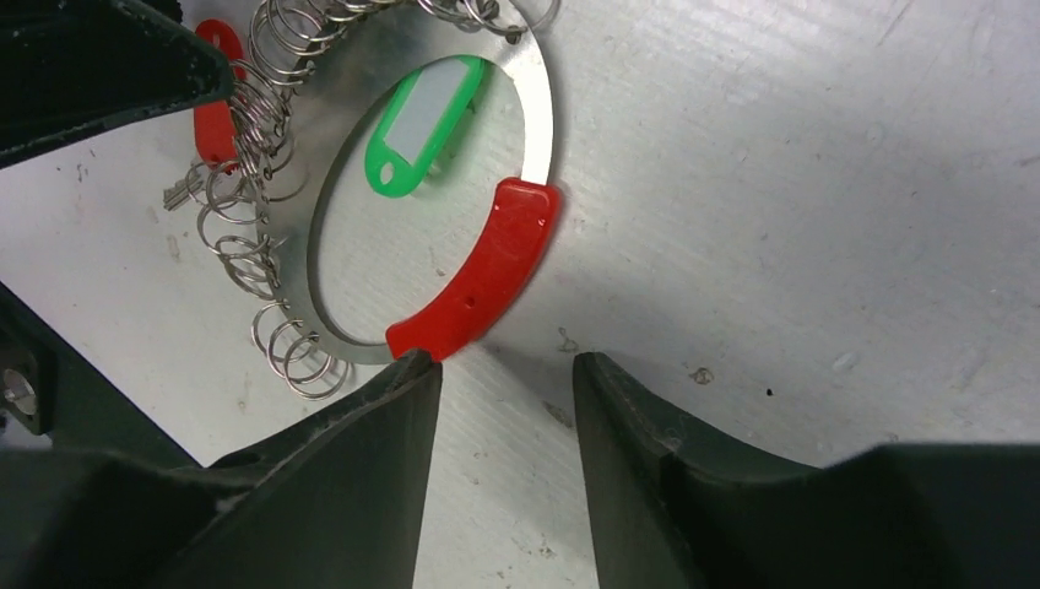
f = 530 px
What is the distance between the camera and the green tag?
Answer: 5.6 in
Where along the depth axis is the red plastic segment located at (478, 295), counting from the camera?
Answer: 6.0 in
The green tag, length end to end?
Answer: 1.6 in
